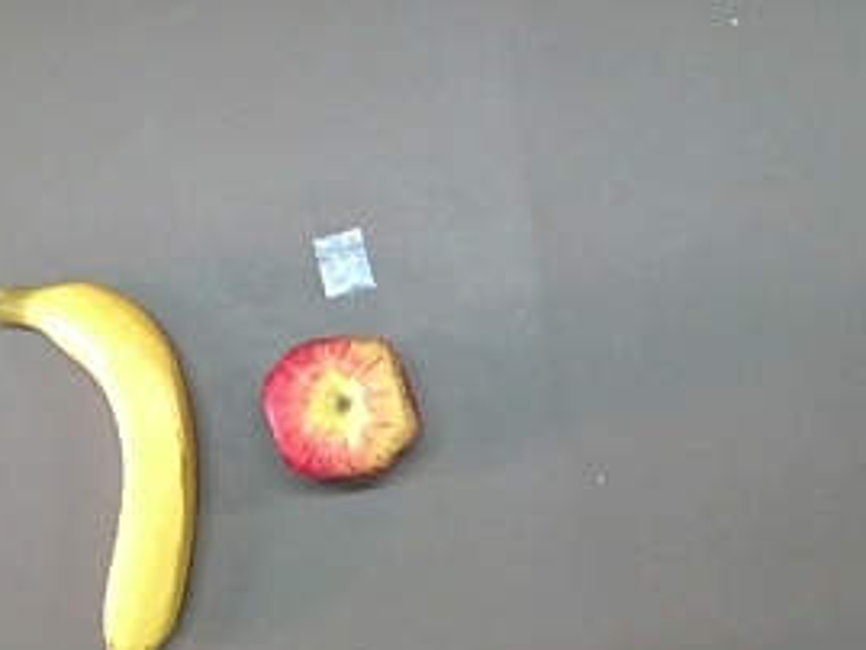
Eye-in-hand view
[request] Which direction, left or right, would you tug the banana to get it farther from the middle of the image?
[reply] Left.
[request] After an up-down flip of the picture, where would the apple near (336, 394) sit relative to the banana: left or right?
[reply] Right.
